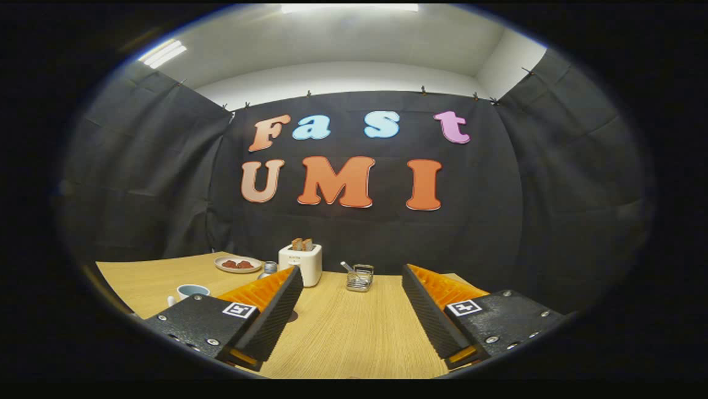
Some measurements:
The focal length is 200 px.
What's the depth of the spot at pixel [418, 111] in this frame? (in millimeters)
961 mm
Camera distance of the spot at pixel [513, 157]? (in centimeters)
81.4 cm
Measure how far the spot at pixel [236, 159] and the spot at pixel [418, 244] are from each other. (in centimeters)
116.8 cm
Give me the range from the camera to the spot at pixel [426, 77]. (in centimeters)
160.2 cm
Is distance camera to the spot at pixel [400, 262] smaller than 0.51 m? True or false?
false
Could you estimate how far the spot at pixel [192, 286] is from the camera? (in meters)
0.294 m
